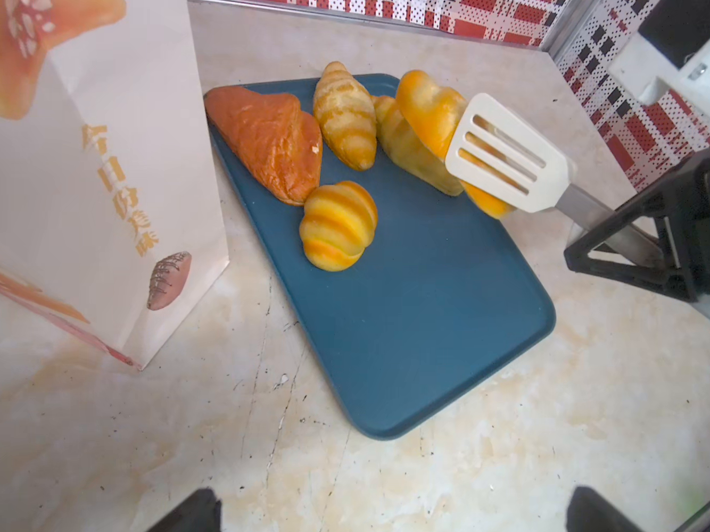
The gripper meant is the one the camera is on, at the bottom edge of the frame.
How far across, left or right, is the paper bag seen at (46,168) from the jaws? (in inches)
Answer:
4.8 to the left
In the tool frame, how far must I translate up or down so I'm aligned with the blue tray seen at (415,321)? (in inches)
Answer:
3.3 down
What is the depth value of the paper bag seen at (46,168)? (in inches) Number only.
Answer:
5.0
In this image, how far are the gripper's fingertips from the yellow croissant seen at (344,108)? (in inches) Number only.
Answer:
14.9
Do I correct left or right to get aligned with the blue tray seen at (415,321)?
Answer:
right
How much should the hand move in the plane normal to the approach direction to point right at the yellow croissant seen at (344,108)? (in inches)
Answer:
1.8 to the left and 3.6 up
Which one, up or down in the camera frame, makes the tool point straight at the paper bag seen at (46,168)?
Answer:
up
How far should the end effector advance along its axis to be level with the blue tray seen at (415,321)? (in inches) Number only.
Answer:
9.8
